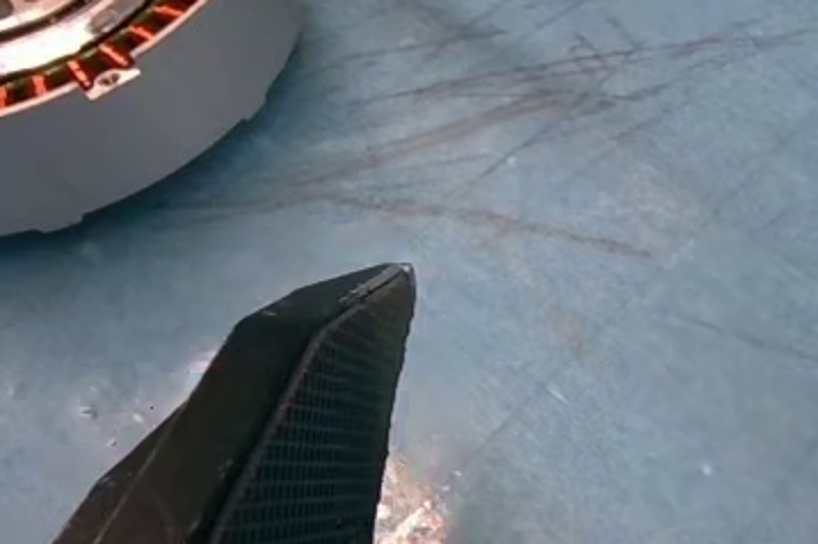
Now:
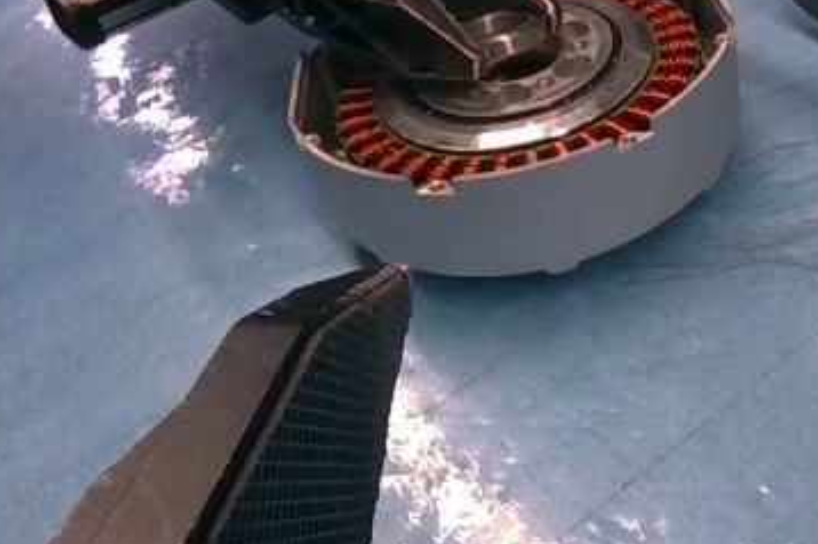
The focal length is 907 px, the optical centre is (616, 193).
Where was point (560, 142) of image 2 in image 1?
[40, 77]
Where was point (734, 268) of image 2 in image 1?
[281, 207]
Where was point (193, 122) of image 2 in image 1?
out of view
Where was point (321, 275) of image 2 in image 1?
out of view
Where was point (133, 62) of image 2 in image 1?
out of view
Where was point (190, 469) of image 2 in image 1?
on the gripper
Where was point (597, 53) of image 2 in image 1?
out of view
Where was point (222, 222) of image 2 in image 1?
out of view
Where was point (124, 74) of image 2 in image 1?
out of view
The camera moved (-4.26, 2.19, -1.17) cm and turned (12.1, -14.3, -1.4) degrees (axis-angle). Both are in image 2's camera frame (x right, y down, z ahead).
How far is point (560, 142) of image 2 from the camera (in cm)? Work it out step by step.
Same point in image 1: (40, 77)
Lens distortion: too large to triangulate
Depth ≈ 17.3 cm
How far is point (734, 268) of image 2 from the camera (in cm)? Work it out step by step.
Same point in image 1: (281, 207)
Lens distortion: small
Corrected for the turn = (281, 207) rotated by (-12.1, 14.3, 1.4) degrees = (514, 391)
Disparity in x = 514 - 734 = -220 px
Pixels from centre = 514 - 616 = -102 px
Depth = (focal length * move right - pixels from centre * move ahead) / disparity = (907 * (-4.26) - (-102) * (-1.17)) / (-220) = (-3863.82 - 119.34) / (-220) = -3983.16 / (-220) = 18.1 cm
